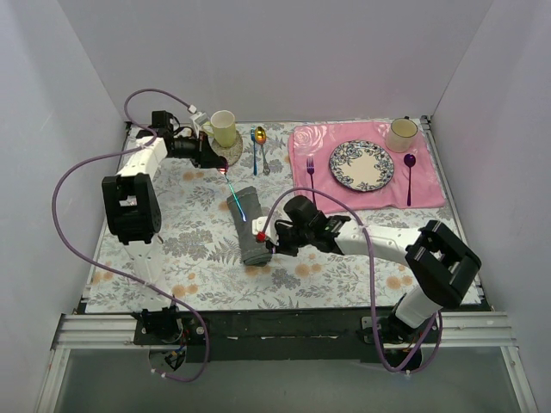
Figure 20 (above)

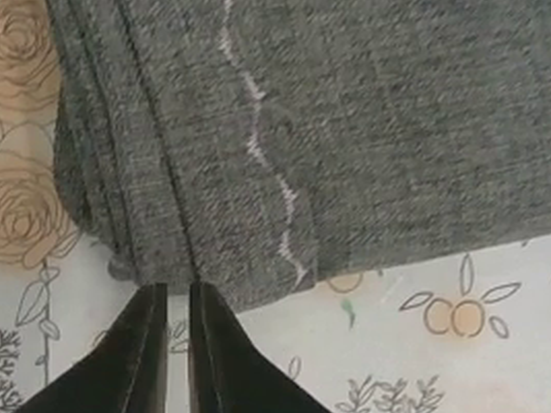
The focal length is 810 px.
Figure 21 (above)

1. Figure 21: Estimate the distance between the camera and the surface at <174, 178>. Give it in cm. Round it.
16 centimetres.
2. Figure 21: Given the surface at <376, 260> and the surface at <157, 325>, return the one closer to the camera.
The surface at <157, 325>.
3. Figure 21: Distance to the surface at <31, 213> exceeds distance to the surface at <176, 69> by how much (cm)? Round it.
3 centimetres.
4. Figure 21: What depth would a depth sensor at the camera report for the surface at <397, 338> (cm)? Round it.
21 centimetres.
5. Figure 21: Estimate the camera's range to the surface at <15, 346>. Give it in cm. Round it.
19 centimetres.
